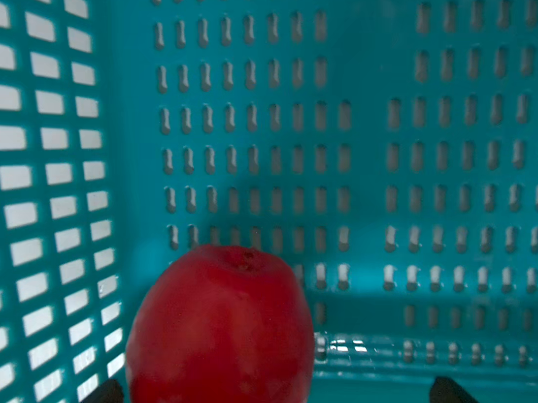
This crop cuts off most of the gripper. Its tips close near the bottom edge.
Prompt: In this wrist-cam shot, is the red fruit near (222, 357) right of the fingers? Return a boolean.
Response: False

